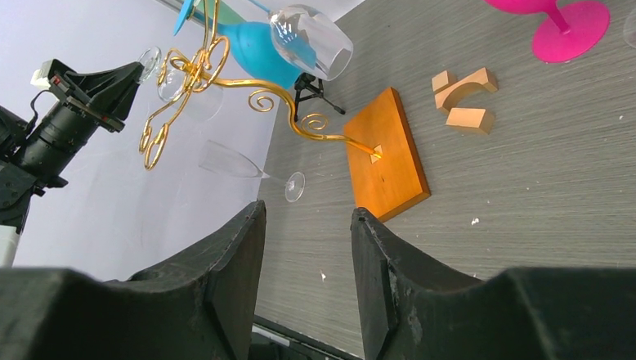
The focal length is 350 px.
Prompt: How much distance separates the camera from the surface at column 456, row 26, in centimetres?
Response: approximately 54.1 centimetres

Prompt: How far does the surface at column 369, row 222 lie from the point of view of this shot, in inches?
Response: approximately 4.8 inches

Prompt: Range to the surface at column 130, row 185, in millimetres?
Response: approximately 793 millimetres

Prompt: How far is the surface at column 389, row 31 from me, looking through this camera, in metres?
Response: approximately 0.676 metres

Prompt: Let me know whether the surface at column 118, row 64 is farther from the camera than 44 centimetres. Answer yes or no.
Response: yes

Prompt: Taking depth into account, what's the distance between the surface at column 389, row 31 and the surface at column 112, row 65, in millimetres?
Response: approximately 623 millimetres

